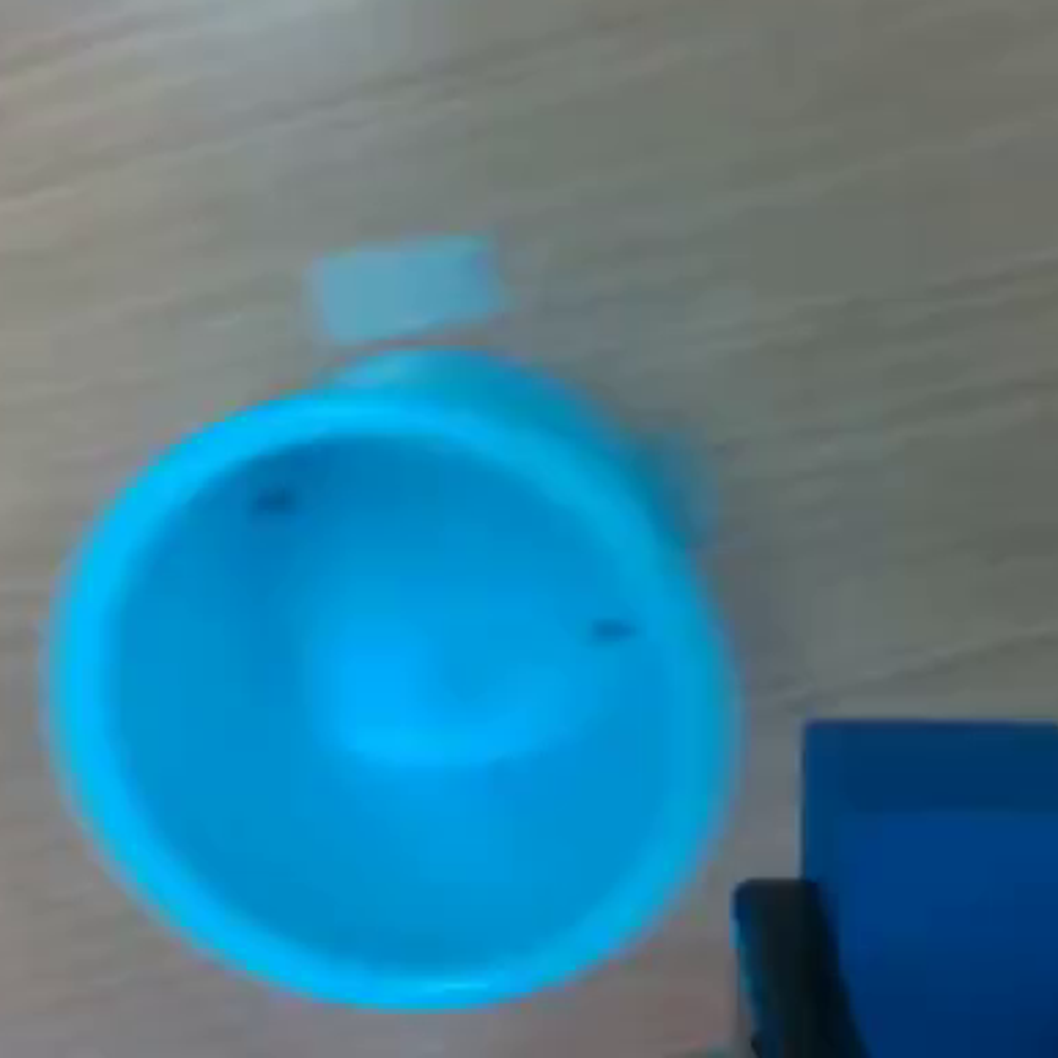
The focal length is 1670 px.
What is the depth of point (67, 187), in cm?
30.9
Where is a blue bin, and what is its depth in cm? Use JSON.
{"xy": [390, 681], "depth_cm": 32.6}
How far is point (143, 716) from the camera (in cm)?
27.2
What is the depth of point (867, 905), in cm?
14.2
